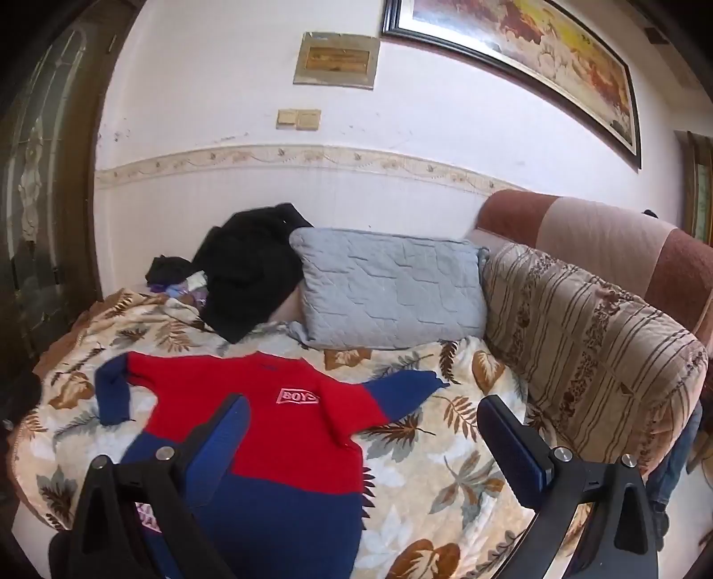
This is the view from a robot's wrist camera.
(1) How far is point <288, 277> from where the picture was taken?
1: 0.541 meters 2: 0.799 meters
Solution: 2
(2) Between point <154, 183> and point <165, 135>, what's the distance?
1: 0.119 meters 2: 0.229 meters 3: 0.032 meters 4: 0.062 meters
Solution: 2
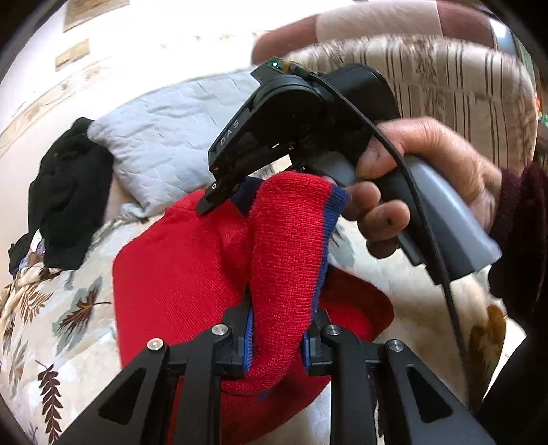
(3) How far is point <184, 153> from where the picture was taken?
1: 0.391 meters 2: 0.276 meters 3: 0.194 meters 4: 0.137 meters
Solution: 1
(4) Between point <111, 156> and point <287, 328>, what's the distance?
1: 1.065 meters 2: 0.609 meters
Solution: 2
